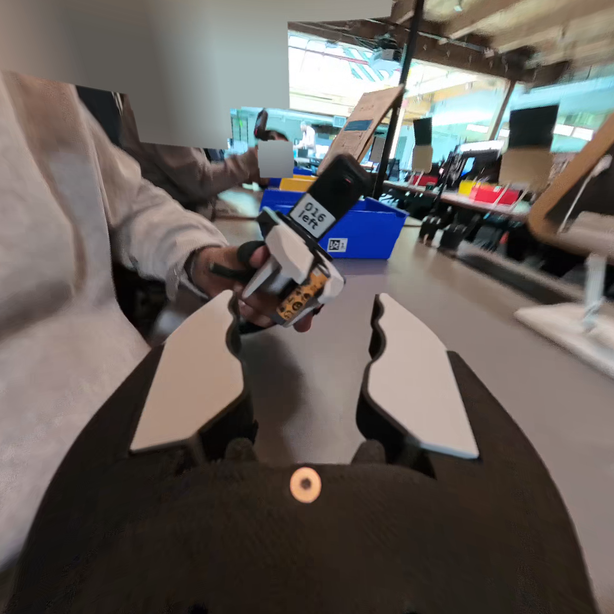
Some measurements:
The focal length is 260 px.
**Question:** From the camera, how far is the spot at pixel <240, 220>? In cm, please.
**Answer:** 75.7 cm

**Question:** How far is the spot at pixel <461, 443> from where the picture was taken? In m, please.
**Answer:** 0.062 m

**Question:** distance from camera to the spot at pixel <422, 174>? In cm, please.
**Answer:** 268.9 cm

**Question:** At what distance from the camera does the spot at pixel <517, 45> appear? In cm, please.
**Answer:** 497.2 cm

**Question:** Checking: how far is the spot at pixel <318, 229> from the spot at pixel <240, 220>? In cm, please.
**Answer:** 55.0 cm

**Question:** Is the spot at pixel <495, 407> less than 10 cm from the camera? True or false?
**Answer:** True

